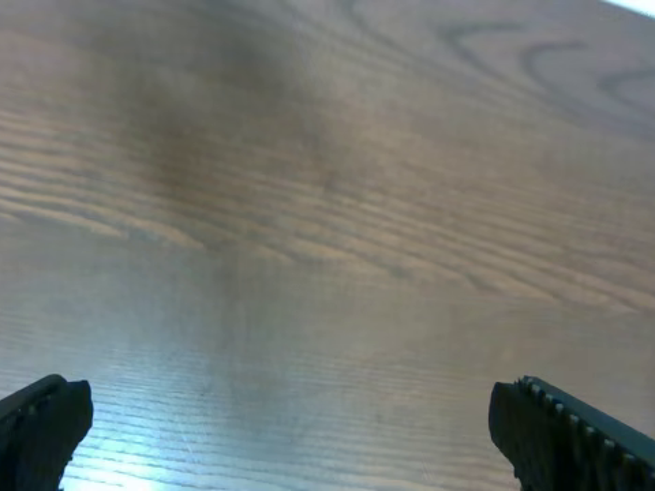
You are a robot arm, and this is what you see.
<question>Need depth of the surface at x=285, y=240 from the camera. Roughly is fine.</question>
<answer>Around 37 centimetres.</answer>
<question>Range to the surface at x=633, y=326? Roughly is fine.</question>
<answer>I'd estimate 48 centimetres.</answer>
<question>How far away from the viewer does the surface at x=483, y=222 sit? Roughly is fine.</question>
<answer>The surface at x=483, y=222 sits about 44 centimetres away.</answer>
<question>Estimate how far from the lens the surface at x=453, y=66 is. Roughly is fine.</question>
<answer>About 45 centimetres from the camera.</answer>
<question>which one is more distant the surface at x=635, y=313 or the surface at x=254, y=438</question>
<answer>The surface at x=635, y=313 is farther.</answer>
<question>how far apart the surface at x=620, y=405 and the surface at x=285, y=240
Roughly is fine.</question>
<answer>Straight line: 38 centimetres.</answer>
<question>What's the distance from my viewpoint to the surface at x=620, y=405? Roughly is fine.</question>
<answer>46 centimetres from the camera.</answer>
